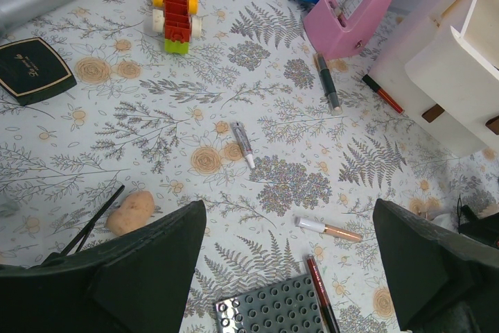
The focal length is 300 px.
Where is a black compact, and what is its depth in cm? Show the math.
Position in the image: (36, 76)
Endpoints: (23, 40), (43, 100)
Apparent span = sqrt((43 - 23)**2 + (100 - 40)**2) = 63 px
True span ~ 7.3 cm
Distance = focal length * true span / apparent span = 300 * 7.3 / 63 = 34.8 cm
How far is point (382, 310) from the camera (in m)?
0.430
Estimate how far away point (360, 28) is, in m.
0.510
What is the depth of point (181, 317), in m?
0.117
